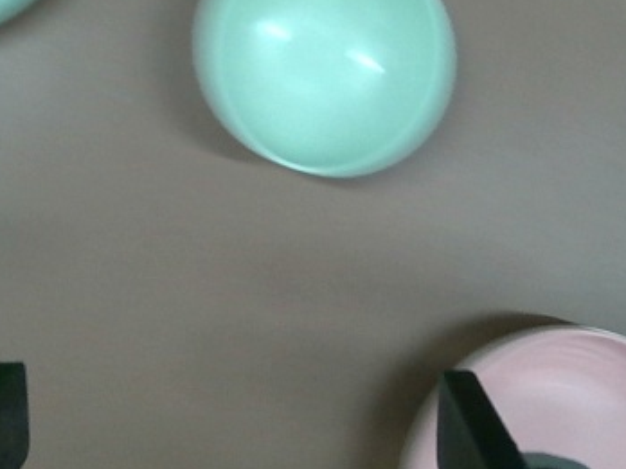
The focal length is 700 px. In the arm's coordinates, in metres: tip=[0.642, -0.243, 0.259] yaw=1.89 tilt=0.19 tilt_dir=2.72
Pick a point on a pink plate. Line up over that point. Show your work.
Pink plate: pixel (581, 394)
Going straight down, the gripper lands at: (206, 268)
Gap right in the image ~ 0.229 m
Gap up in the image ~ -0.083 m
Image right, in the arm's axes = (cos(yaw), sin(yaw)) = (cos(1.89), sin(1.89)) = (-0.314, 0.949)
Image up, in the arm's axes = (-sin(yaw), cos(yaw)) = (-0.949, -0.314)
Move = gap right * image right + gap up * image up = 0.229 * (-0.314, 0.949) + (-0.083) * (-0.949, -0.314) = (0.007, 0.243) m
Goal = tip + move = (0.642, -0.243) + (0.007, 0.243) = (0.649, 0.000) m
Length of the move = sqrt(0.007**2 + 0.243**2) = 0.243 m
Lined up before moving (within 0.02 m)? 0.243 >= 0.02, so no
